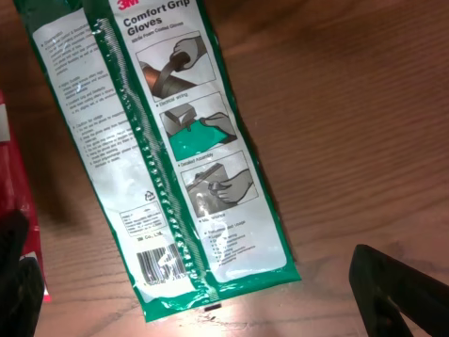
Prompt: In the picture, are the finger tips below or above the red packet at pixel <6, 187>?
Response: In the picture, the finger tips are below the red packet at pixel <6, 187>.

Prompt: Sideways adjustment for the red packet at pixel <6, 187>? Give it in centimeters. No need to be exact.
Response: Estimate: 13 cm left.

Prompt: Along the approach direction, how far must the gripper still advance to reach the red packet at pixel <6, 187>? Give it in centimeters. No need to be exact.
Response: That'd be 11 cm.

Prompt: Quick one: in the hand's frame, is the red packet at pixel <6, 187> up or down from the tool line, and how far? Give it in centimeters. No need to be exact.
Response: The up/down move of the end effector in its own frame that lines it up with the red packet at pixel <6, 187> is 3 cm down.

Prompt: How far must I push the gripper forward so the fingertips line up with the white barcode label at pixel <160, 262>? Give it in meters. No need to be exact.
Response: About 0.12 m.

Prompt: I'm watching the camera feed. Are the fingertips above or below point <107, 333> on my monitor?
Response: In the shot, the fingertips are above point <107, 333>.

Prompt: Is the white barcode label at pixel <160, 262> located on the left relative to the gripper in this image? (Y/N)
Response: Y

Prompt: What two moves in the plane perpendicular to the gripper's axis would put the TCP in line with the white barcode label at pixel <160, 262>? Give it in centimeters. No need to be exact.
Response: It's 2 cm left and 11 cm down in the gripper's frame.

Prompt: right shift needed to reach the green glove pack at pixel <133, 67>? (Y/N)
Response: N

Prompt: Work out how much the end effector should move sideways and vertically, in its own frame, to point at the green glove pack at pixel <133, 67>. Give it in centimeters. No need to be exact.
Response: In the gripper's frame, pointing the fingers straight at the green glove pack at pixel <133, 67> calls for a shift of 4 cm left and 4 cm up.

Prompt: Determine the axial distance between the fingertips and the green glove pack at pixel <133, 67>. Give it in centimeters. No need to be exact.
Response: About 16 cm along the axis.

